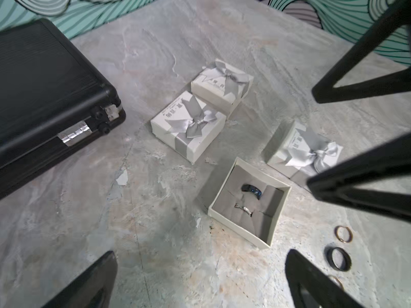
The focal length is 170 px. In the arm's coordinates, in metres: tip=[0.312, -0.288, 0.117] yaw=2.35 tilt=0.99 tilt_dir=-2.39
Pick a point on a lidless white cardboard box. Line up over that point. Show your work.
Lidless white cardboard box: pixel (238, 230)
Spot straight below the gripper: (197, 258)
Error right in the picture ≈ 0.045 m
Error up in the picture ≈ 0.026 m
Picture right, in the arm's axes = (cos(yaw), sin(yaw)) = (cos(2.35), sin(2.35)) = (-0.703, 0.711)
Picture up, in the arm's axes = (-sin(yaw), cos(yaw)) = (-0.711, -0.703)
Move = error right · picture right + error up · picture up = 0.045 · (-0.703, 0.711) + 0.026 · (-0.711, -0.703) = (-0.050, 0.014) m
New position = tip + move = (0.312, -0.288) + (-0.050, 0.014) = (0.262, -0.274) m
Distance to move = √((-0.050)² + 0.014²) = 0.052 m
Lined up to begin with (within 0.02 m)? 0.052 ≥ 0.02, so no
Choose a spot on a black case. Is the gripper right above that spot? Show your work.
Black case: pixel (25, 93)
Spot straight below the gripper: (197, 258)
Error right in the picture ≈ -0.207 m
Error up in the picture ≈ 0.160 m
Picture right, in the arm's axes = (cos(yaw), sin(yaw)) = (cos(2.35), sin(2.35)) = (-0.703, 0.711)
Picture up, in the arm's axes = (-sin(yaw), cos(yaw)) = (-0.711, -0.703)
Move = error right · picture right + error up · picture up = -0.207 · (-0.703, 0.711) + 0.160 · (-0.711, -0.703) = (0.032, -0.260) m
New position = tip + move = (0.312, -0.288) + (0.032, -0.260) = (0.344, -0.548) m
Distance to move = √(0.032² + (-0.260)²) = 0.262 m
Lined up (within 0.02 m)? 0.262 ≥ 0.02, so no
